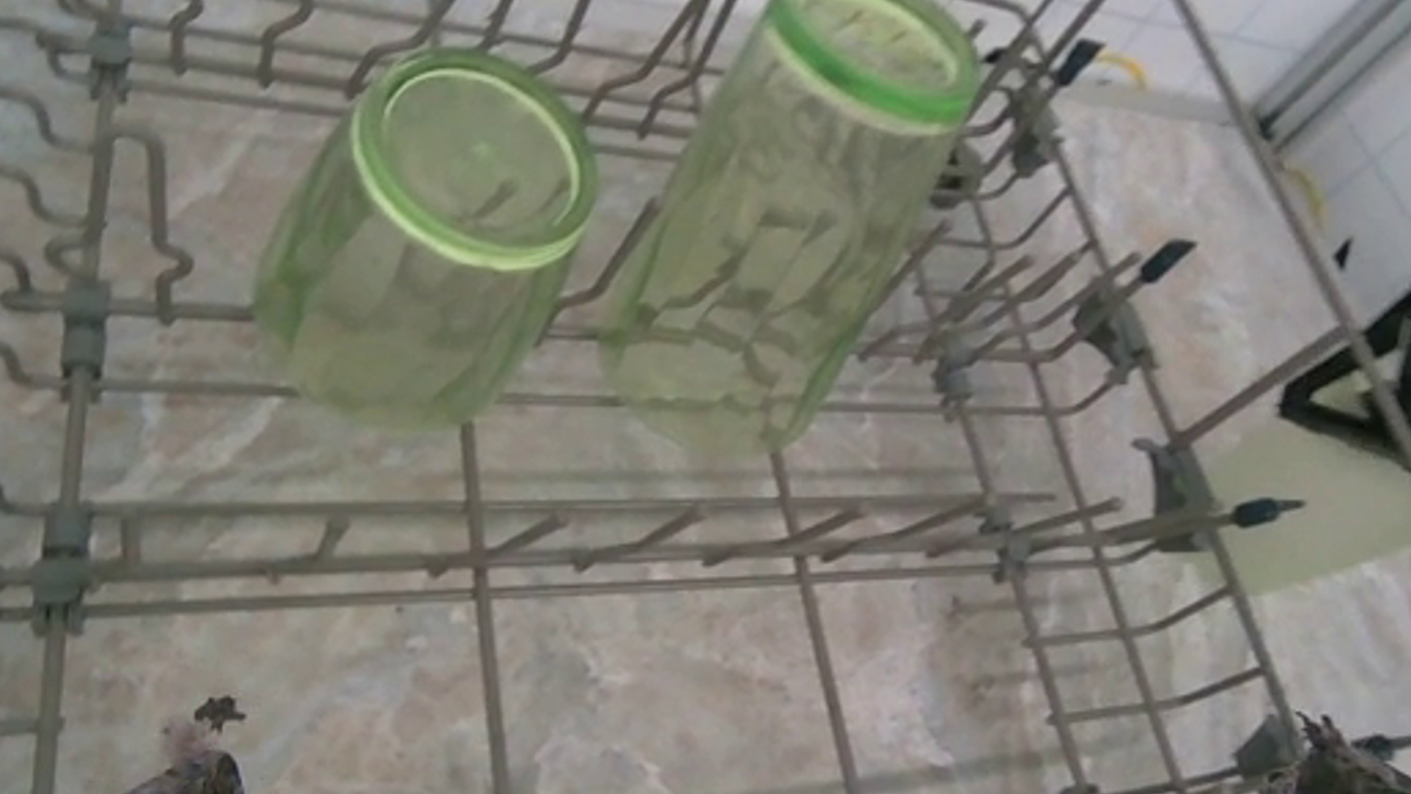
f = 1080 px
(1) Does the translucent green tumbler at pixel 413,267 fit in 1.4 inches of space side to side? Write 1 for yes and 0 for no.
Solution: 0
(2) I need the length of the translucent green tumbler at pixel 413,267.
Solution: 4.2 inches
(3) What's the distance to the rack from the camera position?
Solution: 15.6 inches
